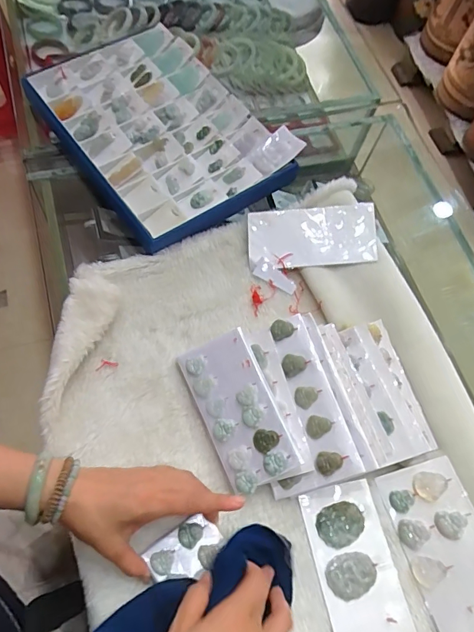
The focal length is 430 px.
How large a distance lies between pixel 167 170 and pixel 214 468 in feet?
1.26

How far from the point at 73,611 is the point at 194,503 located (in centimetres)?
18.6

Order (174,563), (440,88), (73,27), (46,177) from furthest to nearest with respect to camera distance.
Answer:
(440,88), (73,27), (46,177), (174,563)

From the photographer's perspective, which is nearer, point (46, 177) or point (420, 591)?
point (420, 591)

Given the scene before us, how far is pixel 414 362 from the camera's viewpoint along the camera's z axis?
498mm

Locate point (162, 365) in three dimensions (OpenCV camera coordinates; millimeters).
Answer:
(-86, 57, 482)

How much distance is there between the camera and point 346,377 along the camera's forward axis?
18.60 inches

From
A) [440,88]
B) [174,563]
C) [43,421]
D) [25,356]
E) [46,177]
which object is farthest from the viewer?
[440,88]

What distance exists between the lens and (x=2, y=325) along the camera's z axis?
132.1cm

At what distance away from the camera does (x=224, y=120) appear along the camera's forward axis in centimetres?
63.0

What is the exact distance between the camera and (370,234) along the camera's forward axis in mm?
547

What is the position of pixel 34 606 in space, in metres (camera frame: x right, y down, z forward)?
(-0.169, 0.243, 0.324)

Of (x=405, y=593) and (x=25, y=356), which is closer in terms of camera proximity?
(x=405, y=593)

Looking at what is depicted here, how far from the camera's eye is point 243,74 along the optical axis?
85.3 centimetres

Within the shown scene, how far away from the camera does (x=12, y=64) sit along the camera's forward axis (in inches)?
28.61

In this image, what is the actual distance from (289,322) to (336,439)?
0.13 metres

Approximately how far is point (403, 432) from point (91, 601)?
1.162 ft

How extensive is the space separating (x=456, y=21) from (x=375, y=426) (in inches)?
80.88

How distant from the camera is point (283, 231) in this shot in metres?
0.56

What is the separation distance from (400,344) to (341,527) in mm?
213

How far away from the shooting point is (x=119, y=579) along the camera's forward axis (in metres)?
0.38

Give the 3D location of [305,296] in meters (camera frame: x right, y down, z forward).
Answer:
(0.082, -0.022, 0.542)

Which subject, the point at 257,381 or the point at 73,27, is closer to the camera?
the point at 257,381
